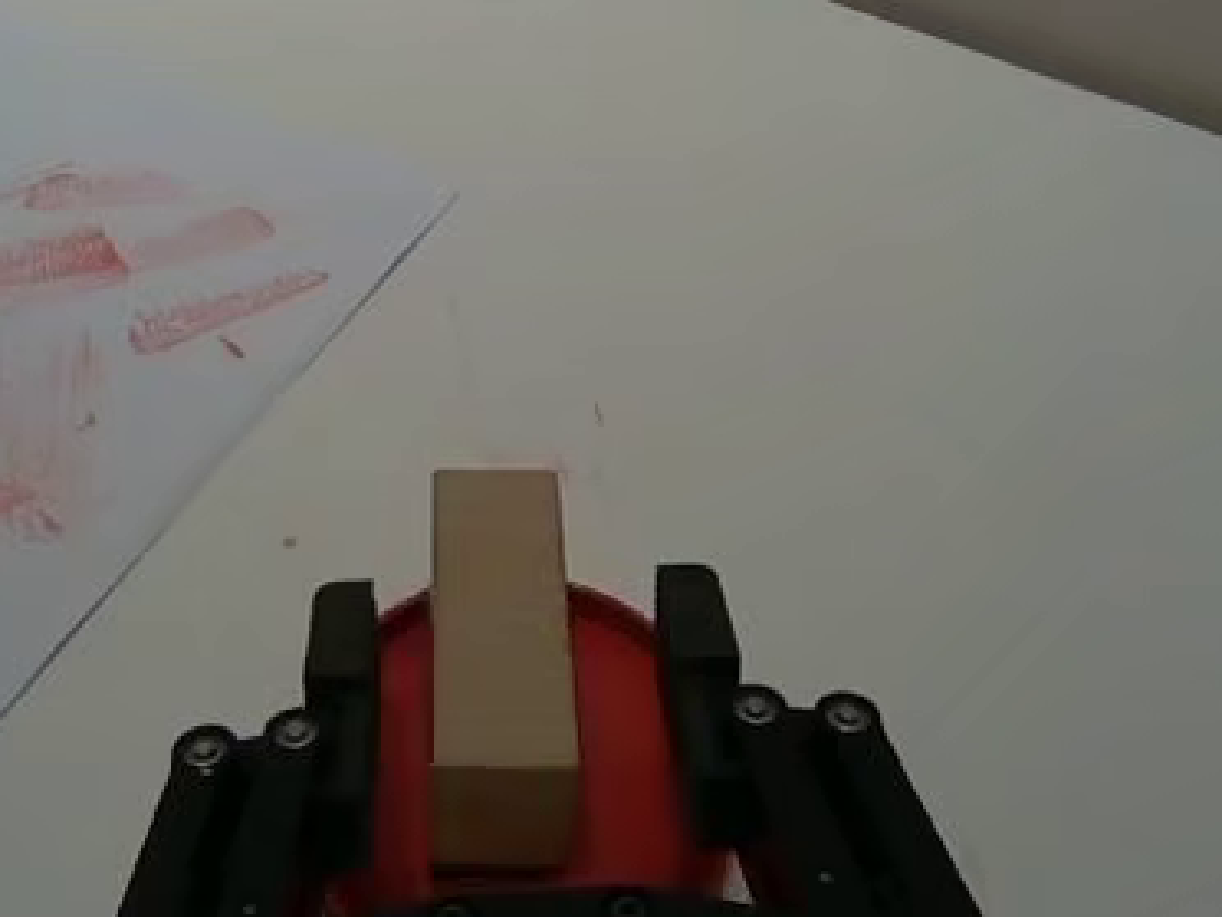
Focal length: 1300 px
> i need the depth for the stamp
about 15.5 centimeters
> From this photo, how wide is the stamp?
about 1.6 centimeters
> Roughly how long would you say the stamp is?
about 5.0 centimeters
